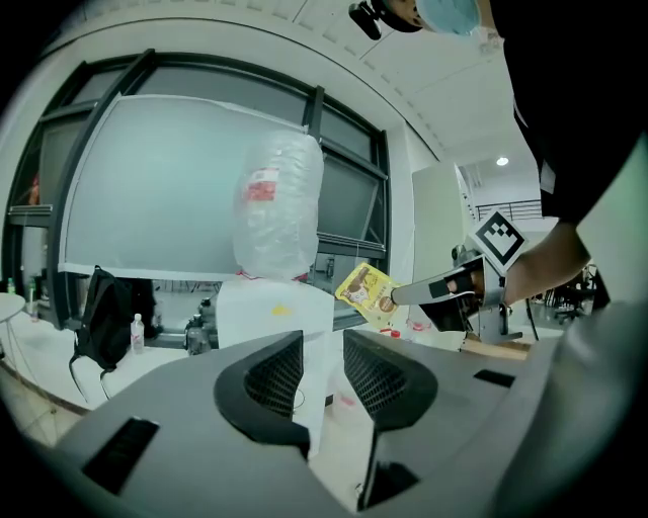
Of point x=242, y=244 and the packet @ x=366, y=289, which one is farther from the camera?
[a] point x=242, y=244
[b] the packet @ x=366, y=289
[a]

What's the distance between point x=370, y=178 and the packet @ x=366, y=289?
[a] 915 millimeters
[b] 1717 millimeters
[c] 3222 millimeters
[b]

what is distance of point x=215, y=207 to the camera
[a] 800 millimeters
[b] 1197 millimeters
[a]

